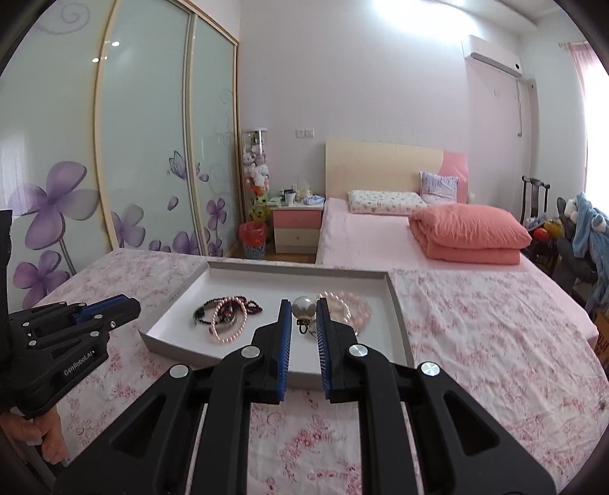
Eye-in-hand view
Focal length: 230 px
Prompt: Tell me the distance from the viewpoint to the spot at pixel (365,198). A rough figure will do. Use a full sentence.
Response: The photo places the spot at pixel (365,198) at a depth of 6 ft.

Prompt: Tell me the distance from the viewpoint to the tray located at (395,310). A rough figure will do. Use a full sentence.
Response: The photo places the tray located at (395,310) at a depth of 1 ft.

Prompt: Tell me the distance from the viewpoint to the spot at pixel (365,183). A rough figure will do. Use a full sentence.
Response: The photo places the spot at pixel (365,183) at a depth of 7 ft.

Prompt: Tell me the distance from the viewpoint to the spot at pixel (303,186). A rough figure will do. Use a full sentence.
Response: The photo places the spot at pixel (303,186) at a depth of 7 ft.

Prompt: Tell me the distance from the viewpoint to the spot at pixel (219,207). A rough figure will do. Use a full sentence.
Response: The photo places the spot at pixel (219,207) at a depth of 6 ft.

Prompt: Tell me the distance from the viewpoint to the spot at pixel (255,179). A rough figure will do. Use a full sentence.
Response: The photo places the spot at pixel (255,179) at a depth of 7 ft.

